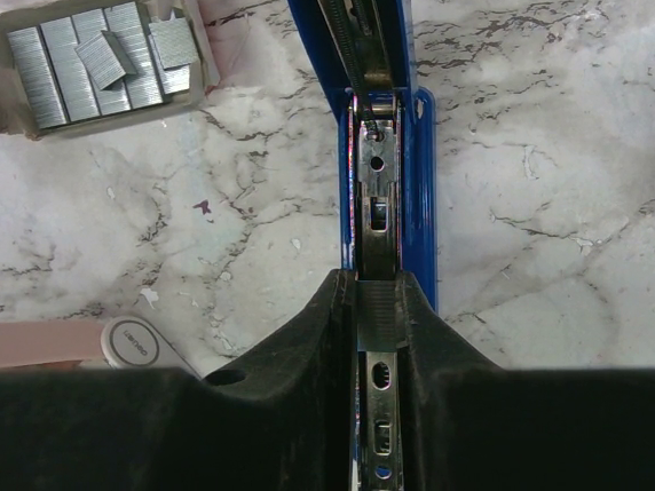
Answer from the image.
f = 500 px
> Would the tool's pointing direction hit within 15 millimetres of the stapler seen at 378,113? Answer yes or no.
No.
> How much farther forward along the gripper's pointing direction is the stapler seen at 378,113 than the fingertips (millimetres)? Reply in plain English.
Ignoring sideways offset, the stapler seen at 378,113 is ahead of the fingertips along the tool axis by 35 millimetres.
